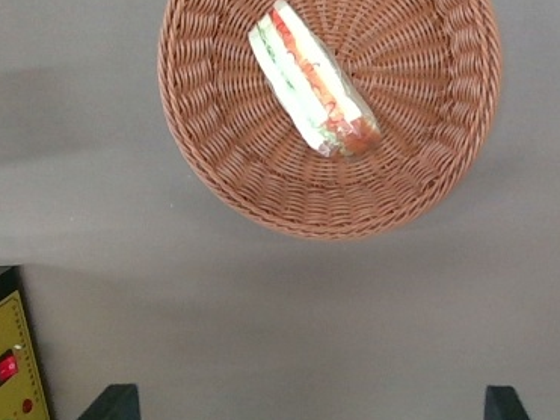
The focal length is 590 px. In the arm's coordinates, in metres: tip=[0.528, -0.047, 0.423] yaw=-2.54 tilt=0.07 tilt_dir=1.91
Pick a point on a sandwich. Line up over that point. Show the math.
Sandwich: pixel (311, 79)
Going straight down, the gripper lands at: (352, 162)
Offset right in the picture ~ -0.030 m
Offset up in the picture ~ 0.080 m
Picture right, in the arm's axes = (cos(yaw), sin(yaw)) = (cos(-2.54), sin(-2.54)) = (-0.824, -0.566)
Picture up, in the arm's axes = (-sin(yaw), cos(yaw)) = (0.566, -0.824)
Move = offset right * picture right + offset up * picture up = -0.030 * (-0.824, -0.566) + 0.080 * (0.566, -0.824) = (0.070, -0.049) m
Target = tip + move = (0.528, -0.047) + (0.070, -0.049) = (0.598, -0.096) m
Distance to move = sqrt(0.070**2 + (-0.049)**2) = 0.085 m
Lined up before moving (within 0.02 m)? 0.085 >= 0.02, so no
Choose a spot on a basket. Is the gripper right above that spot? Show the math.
Basket: pixel (221, 3)
Going straight down, the gripper lands at: (352, 162)
Offset right in the picture ~ -0.116 m
Offset up in the picture ~ 0.146 m
Picture right, in the arm's axes = (cos(yaw), sin(yaw)) = (cos(-2.54), sin(-2.54)) = (-0.824, -0.566)
Picture up, in the arm's axes = (-sin(yaw), cos(yaw)) = (0.566, -0.824)
Move = offset right * picture right + offset up * picture up = -0.116 * (-0.824, -0.566) + 0.146 * (0.566, -0.824) = (0.178, -0.055) m
Target = tip + move = (0.528, -0.047) + (0.178, -0.055) = (0.706, -0.102) m
Distance to move = sqrt(0.178**2 + (-0.055)**2) = 0.186 m
Lined up (within 0.02 m)? 0.186 >= 0.02, so no
